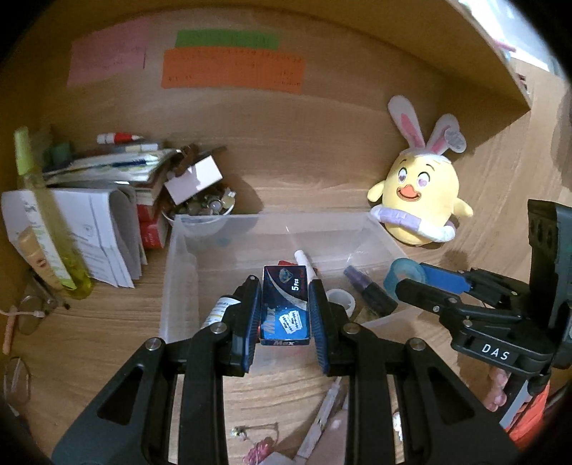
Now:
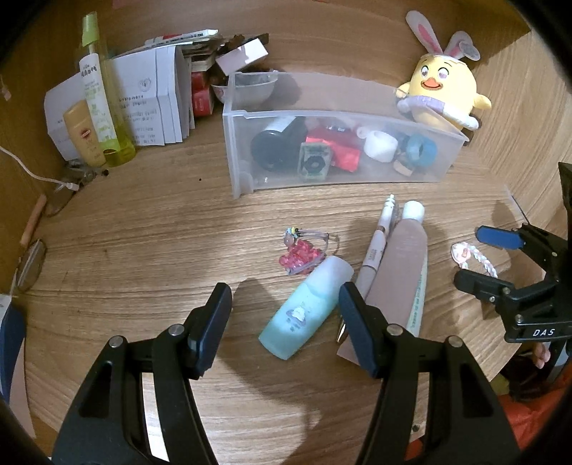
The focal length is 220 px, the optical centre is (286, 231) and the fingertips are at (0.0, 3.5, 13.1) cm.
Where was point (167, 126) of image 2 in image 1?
[116, 271]
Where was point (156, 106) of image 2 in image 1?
[102, 253]
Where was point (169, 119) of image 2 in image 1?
[117, 267]
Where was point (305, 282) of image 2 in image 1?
out of view
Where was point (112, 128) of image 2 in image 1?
[64, 270]
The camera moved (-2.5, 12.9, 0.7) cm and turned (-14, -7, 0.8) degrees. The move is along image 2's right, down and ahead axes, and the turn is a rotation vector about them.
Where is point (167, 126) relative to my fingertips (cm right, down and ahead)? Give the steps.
Same point in image 1: (116, 271)
Lens distortion: too large to triangulate
Estimated depth ≈ 22.2 cm
Right of the camera ≈ -14.7 cm
Down from the camera ≈ -13.1 cm
From the fingertips = (right, down, depth) - fingertips = (-14.7, -13.1, 22.2) - (0.0, 3.5, 13.1) = (-14.7, -16.6, 9.1) cm
Would closing now pinch that exact spot? no
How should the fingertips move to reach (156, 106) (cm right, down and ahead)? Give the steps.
Same point in image 1: (102, 253)
Lens distortion: too large to triangulate
Estimated depth ≈ 19.7 cm
Right of the camera ≈ -15.4 cm
Down from the camera ≈ -14.9 cm
From the fingertips = (right, down, depth) - fingertips = (-15.4, -14.9, 19.7) - (0.0, 3.5, 13.1) = (-15.4, -18.4, 6.6) cm
Would closing now pinch that exact spot? no
